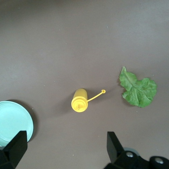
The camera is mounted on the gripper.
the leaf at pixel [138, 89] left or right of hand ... right
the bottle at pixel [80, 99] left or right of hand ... right
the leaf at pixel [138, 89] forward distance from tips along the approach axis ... 0.34 m
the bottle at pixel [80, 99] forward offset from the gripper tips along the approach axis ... 0.22 m
